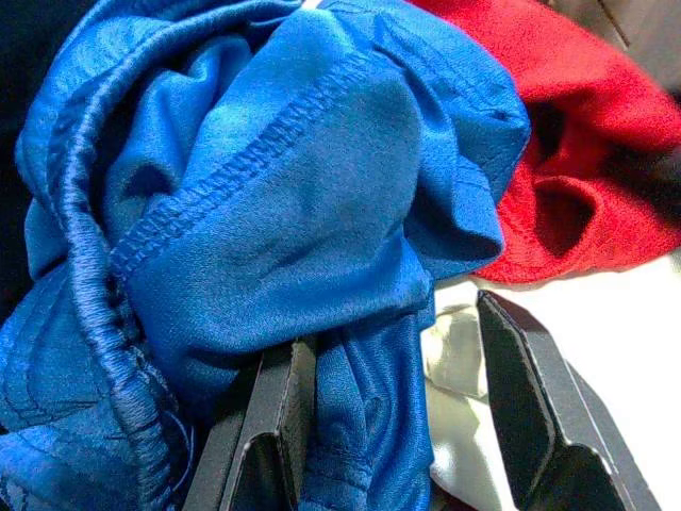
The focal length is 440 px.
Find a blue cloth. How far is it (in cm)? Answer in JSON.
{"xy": [245, 196], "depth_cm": 7.1}
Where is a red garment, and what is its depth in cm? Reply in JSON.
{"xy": [615, 223], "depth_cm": 12.4}
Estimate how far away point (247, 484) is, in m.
0.065
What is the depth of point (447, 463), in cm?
11.3
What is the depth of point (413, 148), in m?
0.083
